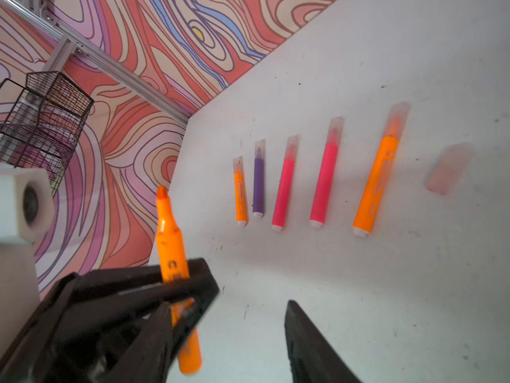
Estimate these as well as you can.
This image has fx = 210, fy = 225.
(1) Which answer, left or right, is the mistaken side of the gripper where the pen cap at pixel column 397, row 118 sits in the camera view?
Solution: Left
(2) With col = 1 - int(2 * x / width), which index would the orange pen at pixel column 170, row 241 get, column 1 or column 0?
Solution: Column 1
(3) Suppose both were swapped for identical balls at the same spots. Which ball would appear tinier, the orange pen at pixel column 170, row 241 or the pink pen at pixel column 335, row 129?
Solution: The pink pen
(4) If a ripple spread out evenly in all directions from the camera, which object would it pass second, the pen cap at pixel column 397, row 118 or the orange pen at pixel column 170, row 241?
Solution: The pen cap
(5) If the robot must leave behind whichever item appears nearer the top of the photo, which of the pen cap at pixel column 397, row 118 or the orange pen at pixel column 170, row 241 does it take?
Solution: The orange pen
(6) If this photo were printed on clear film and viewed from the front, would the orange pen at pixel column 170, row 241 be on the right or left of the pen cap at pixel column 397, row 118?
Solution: Left
